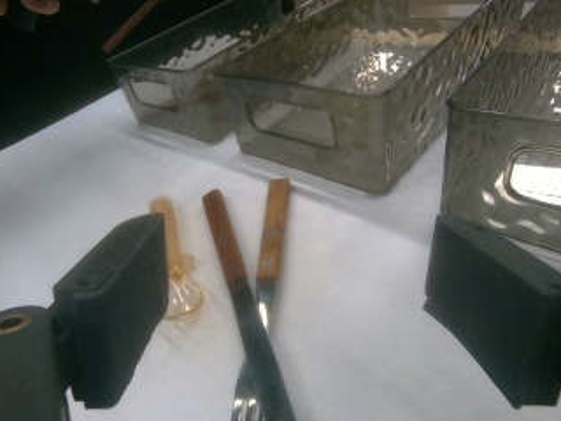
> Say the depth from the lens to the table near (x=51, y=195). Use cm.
36.5 centimeters
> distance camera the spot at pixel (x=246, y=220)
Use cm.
28.0 centimeters
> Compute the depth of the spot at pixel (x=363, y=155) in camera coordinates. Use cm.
25.3 centimeters
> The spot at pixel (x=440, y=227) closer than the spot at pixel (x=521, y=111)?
yes
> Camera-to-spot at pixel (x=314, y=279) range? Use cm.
22.7 centimeters
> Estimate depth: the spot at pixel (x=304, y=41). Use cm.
38.2 centimeters
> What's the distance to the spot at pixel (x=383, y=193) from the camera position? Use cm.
27.1 centimeters
